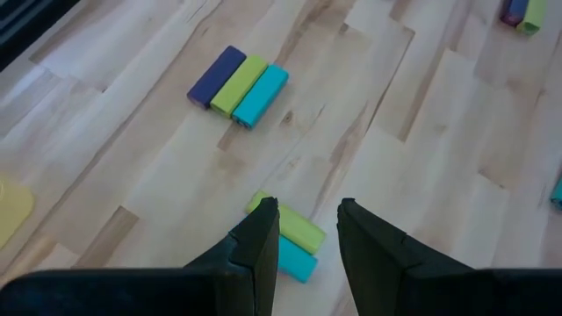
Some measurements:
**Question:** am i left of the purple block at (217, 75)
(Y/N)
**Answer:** N

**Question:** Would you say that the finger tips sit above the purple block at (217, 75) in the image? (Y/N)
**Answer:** N

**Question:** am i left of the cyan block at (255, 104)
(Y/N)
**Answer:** N

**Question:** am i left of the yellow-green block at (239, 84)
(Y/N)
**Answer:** N

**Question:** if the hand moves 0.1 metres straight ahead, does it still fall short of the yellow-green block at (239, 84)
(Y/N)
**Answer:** Y

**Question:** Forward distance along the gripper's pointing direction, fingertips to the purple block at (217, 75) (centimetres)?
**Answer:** around 21.8 centimetres

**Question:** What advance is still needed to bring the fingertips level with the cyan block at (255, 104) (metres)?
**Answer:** around 0.201 metres

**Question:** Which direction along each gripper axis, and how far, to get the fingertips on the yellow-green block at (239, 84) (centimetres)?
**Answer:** 5.8 centimetres to the left; 2.8 centimetres up; 21.3 centimetres forward

